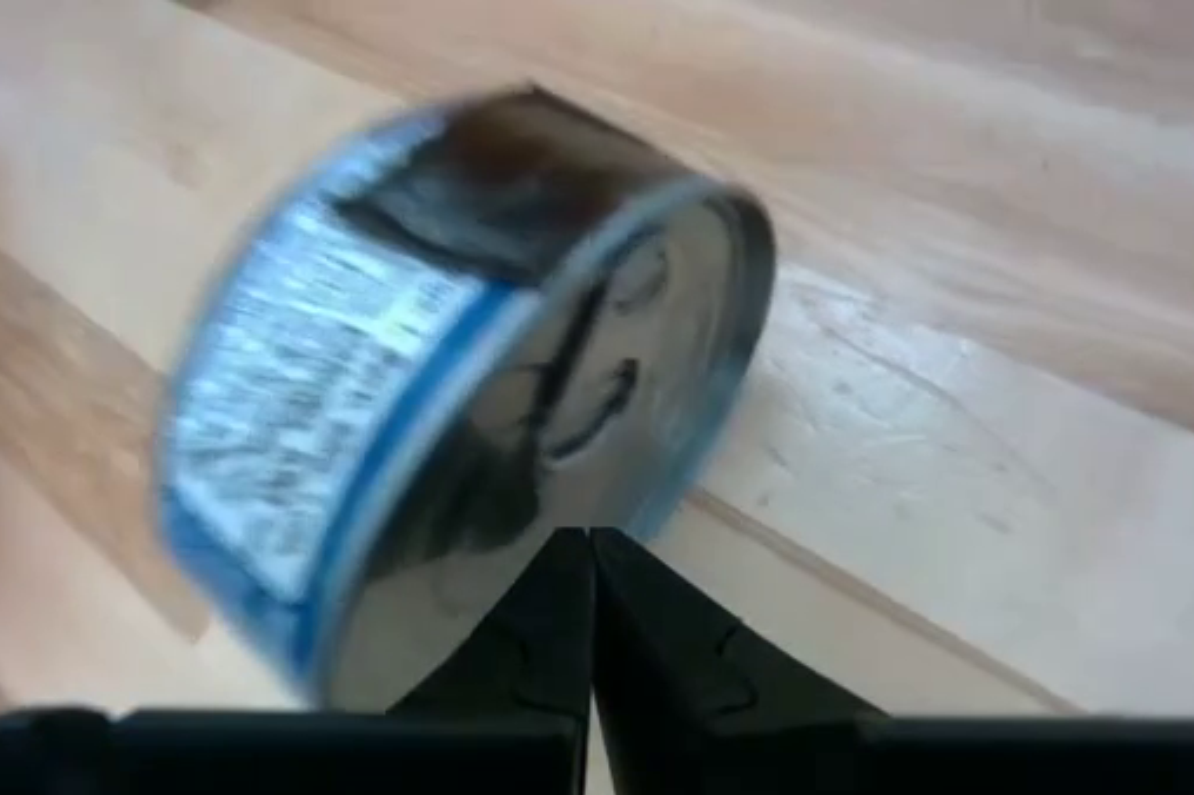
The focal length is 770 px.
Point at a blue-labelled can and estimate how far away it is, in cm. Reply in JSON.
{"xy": [466, 353], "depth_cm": 6.4}
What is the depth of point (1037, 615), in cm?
11.5
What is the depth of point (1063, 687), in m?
0.113
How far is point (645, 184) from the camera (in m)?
0.073
